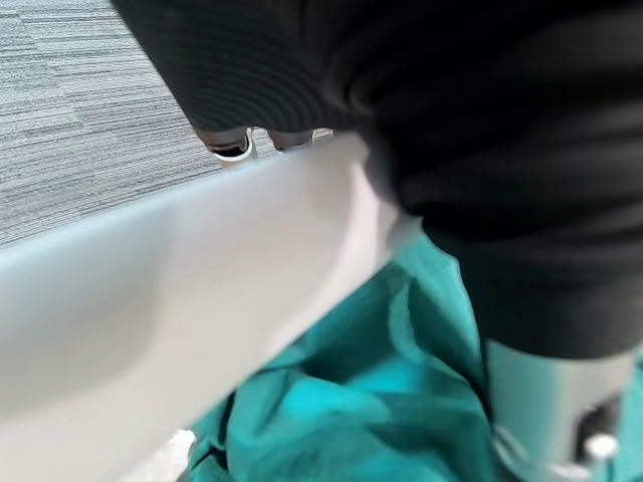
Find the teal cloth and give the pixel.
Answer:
(382, 402)

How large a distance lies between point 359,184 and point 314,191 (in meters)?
0.011

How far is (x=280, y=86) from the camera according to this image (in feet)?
0.246

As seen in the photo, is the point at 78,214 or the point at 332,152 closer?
the point at 332,152

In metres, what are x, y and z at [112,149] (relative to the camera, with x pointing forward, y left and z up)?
(0.545, 0.376, 0.193)

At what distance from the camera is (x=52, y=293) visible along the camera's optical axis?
0.147 feet

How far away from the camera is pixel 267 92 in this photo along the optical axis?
0.078 metres

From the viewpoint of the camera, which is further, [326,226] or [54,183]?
[54,183]

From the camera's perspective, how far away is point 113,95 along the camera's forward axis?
0.575 m

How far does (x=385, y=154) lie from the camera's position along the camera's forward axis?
0.068m

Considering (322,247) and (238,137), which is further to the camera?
(238,137)

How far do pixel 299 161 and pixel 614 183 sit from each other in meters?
0.050

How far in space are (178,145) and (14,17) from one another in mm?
351

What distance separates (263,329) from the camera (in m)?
0.064

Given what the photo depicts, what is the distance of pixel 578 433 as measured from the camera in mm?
60

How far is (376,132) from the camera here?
65 millimetres

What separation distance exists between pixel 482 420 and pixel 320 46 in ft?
0.416

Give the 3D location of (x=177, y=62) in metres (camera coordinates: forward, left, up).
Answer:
(0.075, 0.036, 0.047)
